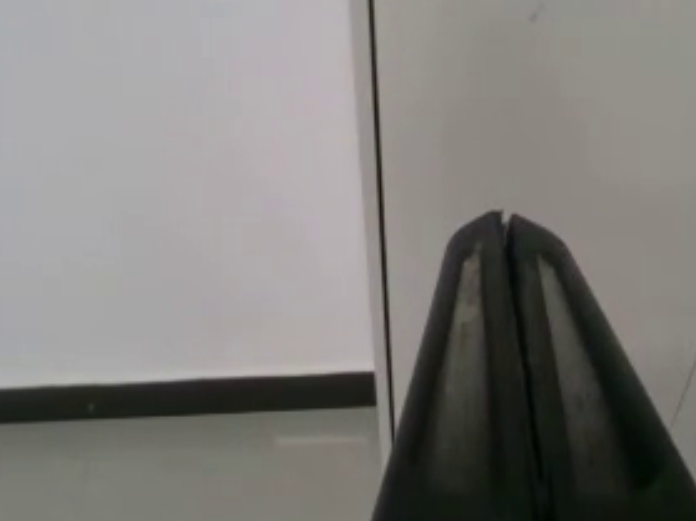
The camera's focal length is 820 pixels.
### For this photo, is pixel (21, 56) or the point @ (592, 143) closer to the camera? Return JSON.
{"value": "point @ (592, 143)"}

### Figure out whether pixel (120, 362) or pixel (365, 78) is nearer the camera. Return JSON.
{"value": "pixel (365, 78)"}

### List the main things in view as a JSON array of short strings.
["gripper fingers", "pale flat panel", "white wall", "dark baseboard", "shiny grey floor"]

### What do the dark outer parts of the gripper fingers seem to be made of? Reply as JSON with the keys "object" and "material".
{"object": "gripper fingers", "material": "plastic or rubber"}

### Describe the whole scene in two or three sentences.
A closed pair of dark gripper fingers points into an indoor view from the lower right. Behind them is a large, plain, pale panel with a thin dark gap along its left side. To the left is a white wall with a dark baseboard above a shiny grey floor.

